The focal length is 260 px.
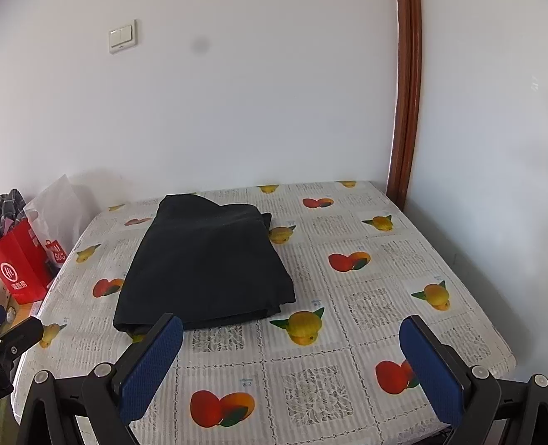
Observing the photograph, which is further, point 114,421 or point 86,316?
point 86,316

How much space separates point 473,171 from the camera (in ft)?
1.479

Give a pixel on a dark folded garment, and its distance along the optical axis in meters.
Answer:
(207,263), 0.410 meters

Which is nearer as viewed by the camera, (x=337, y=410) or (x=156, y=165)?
(x=337, y=410)

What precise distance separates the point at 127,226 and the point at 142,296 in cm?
30.1

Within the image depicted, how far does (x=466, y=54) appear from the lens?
365 millimetres

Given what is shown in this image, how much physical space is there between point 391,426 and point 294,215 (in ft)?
1.590

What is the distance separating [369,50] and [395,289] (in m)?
0.625

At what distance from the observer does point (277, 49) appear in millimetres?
554

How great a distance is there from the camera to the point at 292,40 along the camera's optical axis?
544 mm

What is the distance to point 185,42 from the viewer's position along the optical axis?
51.1 cm

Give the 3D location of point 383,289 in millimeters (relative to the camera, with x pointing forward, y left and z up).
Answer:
(403, -187, -115)

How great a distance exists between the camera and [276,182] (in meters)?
0.749

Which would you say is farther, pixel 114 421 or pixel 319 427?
pixel 319 427

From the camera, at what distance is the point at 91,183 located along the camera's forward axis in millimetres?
657

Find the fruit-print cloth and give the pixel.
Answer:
(369, 305)

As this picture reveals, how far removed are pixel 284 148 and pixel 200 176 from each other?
0.249 metres

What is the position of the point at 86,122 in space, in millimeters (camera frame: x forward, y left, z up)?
(564, 552, 301)

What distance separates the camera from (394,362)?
28.5cm
